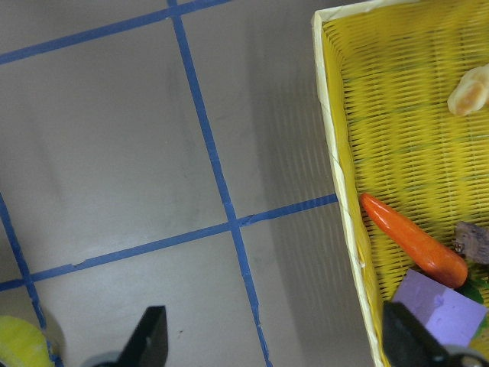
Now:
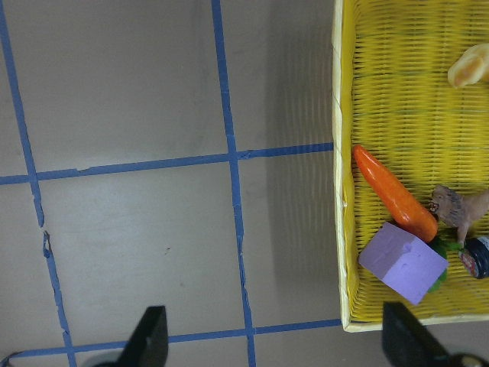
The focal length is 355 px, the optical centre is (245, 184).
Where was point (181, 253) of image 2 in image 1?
[195, 334]
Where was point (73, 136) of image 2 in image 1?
[63, 231]
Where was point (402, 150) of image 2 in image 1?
[413, 189]
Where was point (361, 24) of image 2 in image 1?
[346, 67]
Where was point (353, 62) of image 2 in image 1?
[344, 108]
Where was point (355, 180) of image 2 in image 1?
[368, 229]
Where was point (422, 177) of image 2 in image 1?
[439, 214]
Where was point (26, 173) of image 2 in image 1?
[20, 276]
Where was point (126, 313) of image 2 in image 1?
out of view
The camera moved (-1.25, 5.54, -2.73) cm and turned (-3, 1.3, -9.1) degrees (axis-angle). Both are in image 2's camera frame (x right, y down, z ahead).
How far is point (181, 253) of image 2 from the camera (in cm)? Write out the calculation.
Same point in image 1: (195, 334)
Lens distortion: small
Without the rotation = (195, 334) rotated by (3, -1.3, 9.1) degrees = (167, 303)
Parallax in y = 303 - 253 = 50 px
Pixels from centre = 303 - 184 = 119 px
Depth = (focal length * move down - pixels from centre * move ahead) / parallax = (355 * 5.54 - 119 * (-2.73)) / 50 = (1966.7 - (-324.87)) / 50 = 2291.57 / 50 = 45.8 cm
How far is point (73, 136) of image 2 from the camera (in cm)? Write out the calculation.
Same point in image 1: (63, 231)
Lens distortion: small
Without the rotation = (63, 231) rotated by (3, -1.3, 9.1) degrees = (50, 183)
Parallax in y = 183 - 136 = 47 px
Pixels from centre = 183 - 184 = -1 px
Depth = (focal length * move down - pixels from centre * move ahead) / parallax = (355 * 5.54 - (-1) * (-2.73)) / 47 = (1966.7 - 2.73) / 47 = 1963.97 / 47 = 41.8 cm
